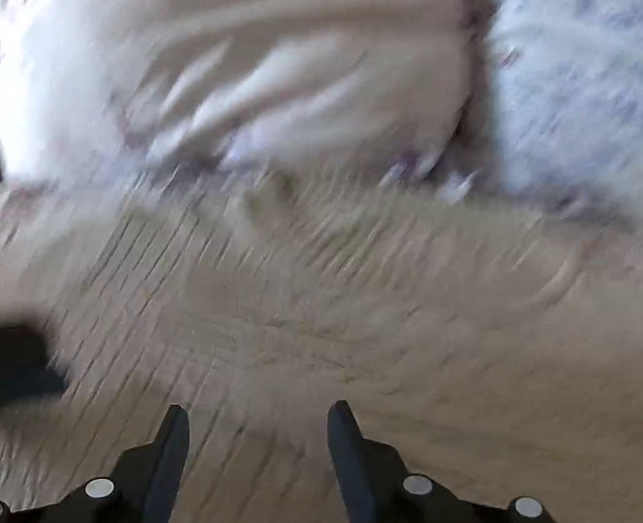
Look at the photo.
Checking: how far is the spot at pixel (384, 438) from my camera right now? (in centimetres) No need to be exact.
14 centimetres

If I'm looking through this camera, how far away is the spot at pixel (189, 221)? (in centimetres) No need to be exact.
26 centimetres

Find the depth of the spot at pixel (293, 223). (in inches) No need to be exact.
10 inches

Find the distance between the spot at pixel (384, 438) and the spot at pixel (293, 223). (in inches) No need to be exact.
6 inches

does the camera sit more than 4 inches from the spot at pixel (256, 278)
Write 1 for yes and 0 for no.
1

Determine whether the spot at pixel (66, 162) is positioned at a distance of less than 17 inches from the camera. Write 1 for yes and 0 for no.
1

